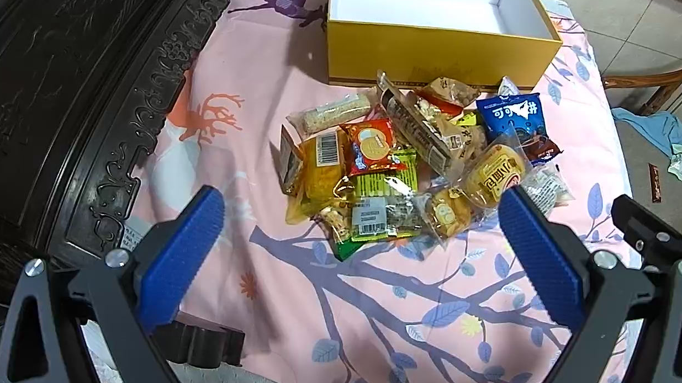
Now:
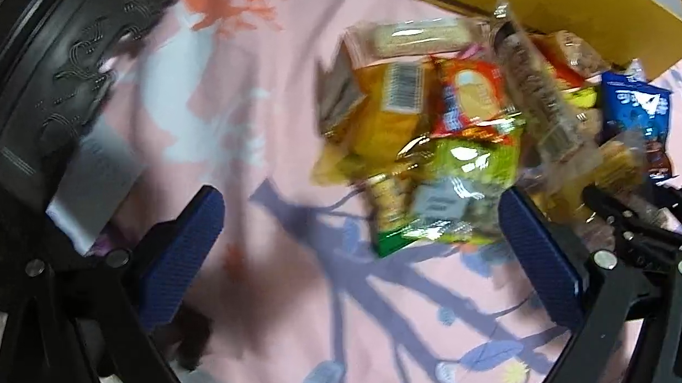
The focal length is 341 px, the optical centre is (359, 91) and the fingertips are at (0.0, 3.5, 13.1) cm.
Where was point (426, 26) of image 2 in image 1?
[337, 104]
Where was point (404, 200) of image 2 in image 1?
[347, 220]
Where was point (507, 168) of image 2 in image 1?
[411, 182]
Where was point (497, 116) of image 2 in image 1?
[388, 153]
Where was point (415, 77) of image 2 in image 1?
[334, 142]
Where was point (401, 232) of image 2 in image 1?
[350, 240]
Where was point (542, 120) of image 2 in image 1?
[424, 148]
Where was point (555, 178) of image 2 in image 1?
[454, 181]
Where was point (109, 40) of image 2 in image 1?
[131, 157]
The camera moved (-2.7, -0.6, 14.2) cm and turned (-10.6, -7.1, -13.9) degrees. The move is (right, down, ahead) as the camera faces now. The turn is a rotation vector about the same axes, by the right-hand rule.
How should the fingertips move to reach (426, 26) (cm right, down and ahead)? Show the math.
Same point in image 1: (337, 104)
Lens distortion: small
Corrected for the turn = (337, 104) rotated by (10.6, 7.1, 13.9) degrees = (384, 40)
Shift in x = 384 − 426 = -42 px
Pixels from centre = 384 − 359 = 25 px
Depth = (focal length × move right − pixels from centre × move ahead) / shift = (341 × (-2.7) − 25 × 14.2) / (-42) = (-920.7 − 355) / (-42) = -1275.7 / (-42) = 30.4 cm
Right of the camera ≈ 6.2 cm
Down from the camera ≈ -6.0 cm
Offset = (right, down, depth) − fingertips = (6.2, -6.0, 30.4) − (0.0, 3.5, 13.1) = (6.2, -9.5, 17.3) cm
Would the fingertips close on that exact spot? no
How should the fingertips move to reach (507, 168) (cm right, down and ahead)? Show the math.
Same point in image 1: (411, 182)
Lens distortion: too large to triangulate
Depth by eye ≈ 23.2 cm
Right of the camera ≈ 11.1 cm
Down from the camera ≈ 5.7 cm
Offset = (right, down, depth) − fingertips = (11.1, 5.7, 23.2) − (0.0, 3.5, 13.1) = (11.1, 2.2, 10.1) cm
Would the fingertips close on that exact spot? no
